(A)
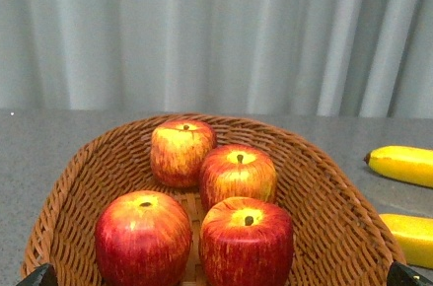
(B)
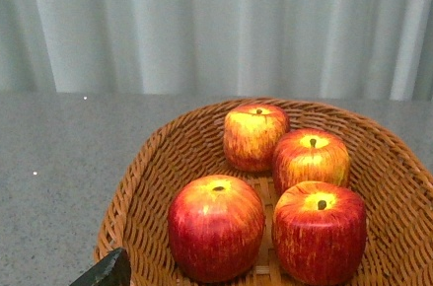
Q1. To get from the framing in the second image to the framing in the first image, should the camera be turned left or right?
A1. Right

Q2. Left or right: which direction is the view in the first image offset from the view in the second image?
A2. Right

